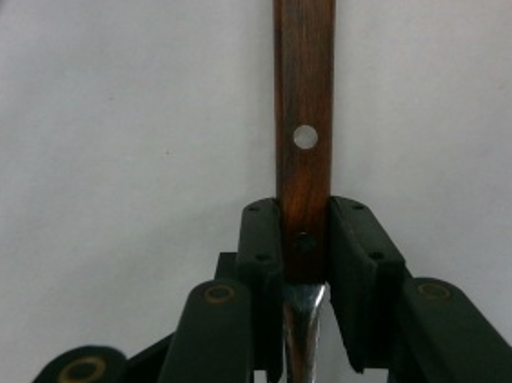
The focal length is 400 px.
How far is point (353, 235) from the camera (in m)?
0.08
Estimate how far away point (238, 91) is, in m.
0.11
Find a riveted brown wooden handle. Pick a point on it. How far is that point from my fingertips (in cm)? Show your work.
Where the fingertips would meet: at (303, 229), depth ≈ 11.4 cm
Riveted brown wooden handle: at (304, 2), depth ≈ 7.6 cm
Ahead = object depth − fingertip depth = 7.6 − 11.4 = -3.8 cm
Right of the fingertips ≈ -0.3 cm
Down from the fingertips ≈ -4.7 cm
Distance = √(ahead² + right² + down²) = √((-3.8)² + (-0.3)² + (-4.7)²) = 6.1 cm
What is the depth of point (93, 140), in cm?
10.9
